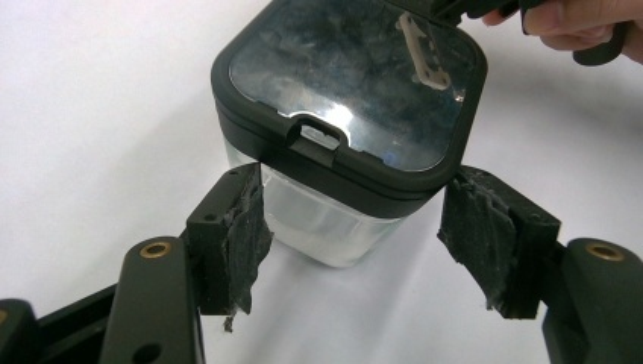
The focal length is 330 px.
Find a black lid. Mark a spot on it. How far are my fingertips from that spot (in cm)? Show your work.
Where the fingertips would meet: at (351, 187), depth ≈ 11.2 cm
Black lid: at (346, 79), depth ≈ 10.4 cm
Forward = object depth - fingertip depth = 10.4 - 11.2 = -0.8 cm
Right of the fingertips ≈ -0.2 cm
Down from the fingertips ≈ -3.4 cm
Distance = sqrt(forward^2 + right^2 + down^2) = sqrt((-0.8)^2 + (-0.2)^2 + (-3.4)^2) = 3.5 cm
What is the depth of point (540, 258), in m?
0.070
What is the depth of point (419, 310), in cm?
15.3
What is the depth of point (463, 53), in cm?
11.7
